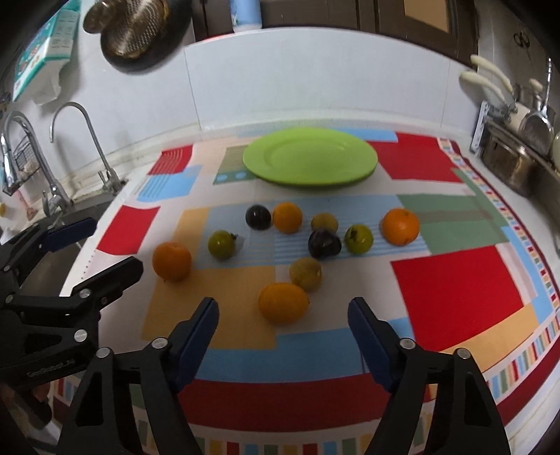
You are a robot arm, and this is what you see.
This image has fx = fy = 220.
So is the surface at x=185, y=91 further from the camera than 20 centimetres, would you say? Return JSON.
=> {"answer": true}
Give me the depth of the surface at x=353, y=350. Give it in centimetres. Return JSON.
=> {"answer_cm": 14.2}
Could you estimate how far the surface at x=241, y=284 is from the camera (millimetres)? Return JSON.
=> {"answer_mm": 190}
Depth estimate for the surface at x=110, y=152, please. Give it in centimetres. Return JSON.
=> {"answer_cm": 40.2}
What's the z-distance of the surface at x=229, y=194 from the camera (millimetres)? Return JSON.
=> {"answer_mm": 289}
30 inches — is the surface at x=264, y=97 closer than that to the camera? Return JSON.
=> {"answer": true}
